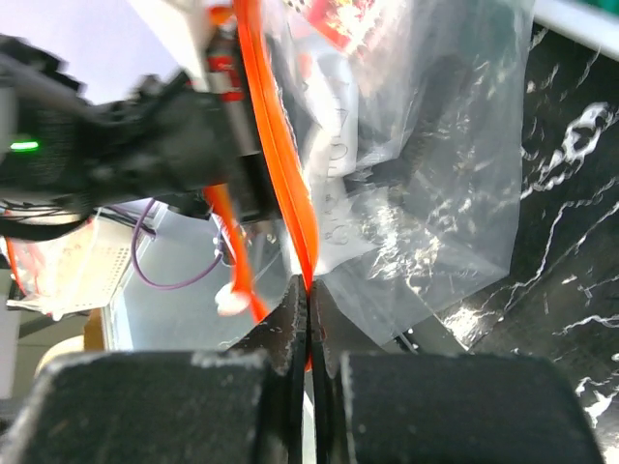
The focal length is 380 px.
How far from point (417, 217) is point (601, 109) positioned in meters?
0.159

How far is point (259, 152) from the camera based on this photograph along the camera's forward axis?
0.190m

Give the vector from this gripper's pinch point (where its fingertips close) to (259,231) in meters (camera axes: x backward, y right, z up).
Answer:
(-0.071, -0.029, 0.022)

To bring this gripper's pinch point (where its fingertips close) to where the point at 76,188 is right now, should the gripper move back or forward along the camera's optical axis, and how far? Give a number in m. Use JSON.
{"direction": "forward", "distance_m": 0.025}

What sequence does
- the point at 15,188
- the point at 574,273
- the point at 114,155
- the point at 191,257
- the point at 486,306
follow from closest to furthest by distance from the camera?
the point at 15,188
the point at 114,155
the point at 574,273
the point at 486,306
the point at 191,257

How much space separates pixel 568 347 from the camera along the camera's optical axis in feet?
0.835

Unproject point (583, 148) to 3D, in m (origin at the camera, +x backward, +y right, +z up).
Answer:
(-0.275, 0.199, 0.065)

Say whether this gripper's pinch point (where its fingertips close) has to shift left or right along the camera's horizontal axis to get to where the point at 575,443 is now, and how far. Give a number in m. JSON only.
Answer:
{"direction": "right", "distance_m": 0.023}

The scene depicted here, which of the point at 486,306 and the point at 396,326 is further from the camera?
the point at 396,326

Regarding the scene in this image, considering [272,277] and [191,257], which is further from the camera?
[191,257]

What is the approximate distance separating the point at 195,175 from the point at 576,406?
0.196 metres

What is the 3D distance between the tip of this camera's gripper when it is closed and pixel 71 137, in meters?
0.118

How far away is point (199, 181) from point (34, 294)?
2.518 feet

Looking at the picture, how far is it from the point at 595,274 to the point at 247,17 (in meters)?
0.265

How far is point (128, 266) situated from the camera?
2.823 ft

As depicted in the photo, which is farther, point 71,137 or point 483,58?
point 483,58

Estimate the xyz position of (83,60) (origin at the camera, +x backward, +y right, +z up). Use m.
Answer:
(-0.604, -0.371, 0.284)

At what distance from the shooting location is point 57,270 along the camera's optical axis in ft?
2.434

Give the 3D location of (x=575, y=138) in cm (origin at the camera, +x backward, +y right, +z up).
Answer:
(-28.0, 19.7, 7.3)

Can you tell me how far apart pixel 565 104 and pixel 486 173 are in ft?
0.245

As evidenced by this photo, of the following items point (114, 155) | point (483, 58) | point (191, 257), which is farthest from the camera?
point (191, 257)

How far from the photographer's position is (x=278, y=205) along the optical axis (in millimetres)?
214

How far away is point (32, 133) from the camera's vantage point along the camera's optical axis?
139 mm

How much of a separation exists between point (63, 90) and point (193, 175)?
67mm

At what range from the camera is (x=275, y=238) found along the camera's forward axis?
1.659 ft

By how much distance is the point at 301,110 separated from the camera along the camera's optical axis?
20.0cm

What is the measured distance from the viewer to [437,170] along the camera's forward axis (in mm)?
355
